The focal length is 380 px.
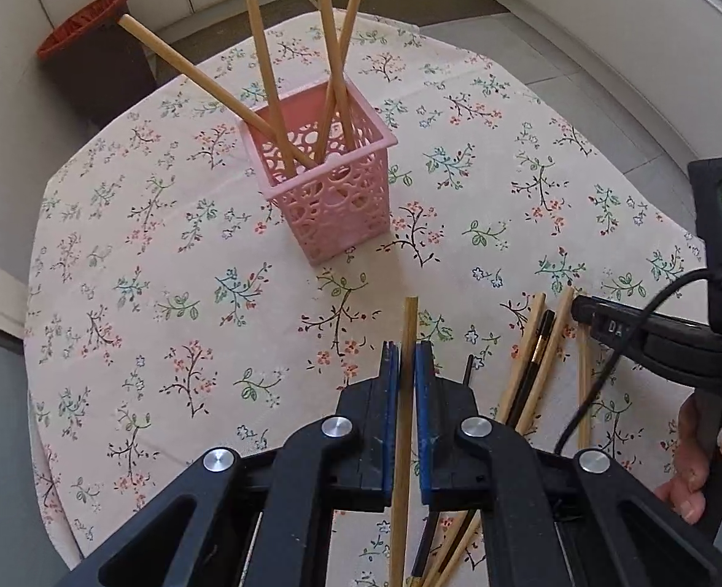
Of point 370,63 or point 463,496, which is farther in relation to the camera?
point 370,63

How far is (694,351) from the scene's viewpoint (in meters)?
0.103

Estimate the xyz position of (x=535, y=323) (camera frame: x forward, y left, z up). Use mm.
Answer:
(246, -122, -23)

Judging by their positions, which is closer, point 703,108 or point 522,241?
point 522,241

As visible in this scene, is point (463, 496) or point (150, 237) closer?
point (463, 496)

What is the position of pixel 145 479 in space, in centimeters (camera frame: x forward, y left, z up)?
(23.2, 17.0, -14.5)

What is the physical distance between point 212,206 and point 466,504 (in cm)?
31.1

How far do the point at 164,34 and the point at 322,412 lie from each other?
3.820 feet

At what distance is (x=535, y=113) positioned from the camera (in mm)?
320

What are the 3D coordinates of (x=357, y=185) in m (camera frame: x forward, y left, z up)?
(0.219, 0.003, 0.064)

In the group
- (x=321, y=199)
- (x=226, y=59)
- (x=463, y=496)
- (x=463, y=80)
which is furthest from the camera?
(x=226, y=59)

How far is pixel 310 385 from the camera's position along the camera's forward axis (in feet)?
0.824

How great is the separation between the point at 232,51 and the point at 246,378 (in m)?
0.376

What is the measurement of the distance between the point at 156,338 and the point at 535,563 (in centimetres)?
29.7

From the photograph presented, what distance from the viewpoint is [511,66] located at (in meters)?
0.714

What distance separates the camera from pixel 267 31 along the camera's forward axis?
1.250 feet

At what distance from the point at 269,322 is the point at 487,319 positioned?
6.14 inches

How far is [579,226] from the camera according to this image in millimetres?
273

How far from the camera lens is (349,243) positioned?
0.277m

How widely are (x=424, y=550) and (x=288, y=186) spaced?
0.771 feet

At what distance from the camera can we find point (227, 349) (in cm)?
26.4

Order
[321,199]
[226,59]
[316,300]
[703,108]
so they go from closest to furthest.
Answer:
[321,199]
[316,300]
[226,59]
[703,108]

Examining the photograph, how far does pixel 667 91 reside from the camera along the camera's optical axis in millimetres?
488
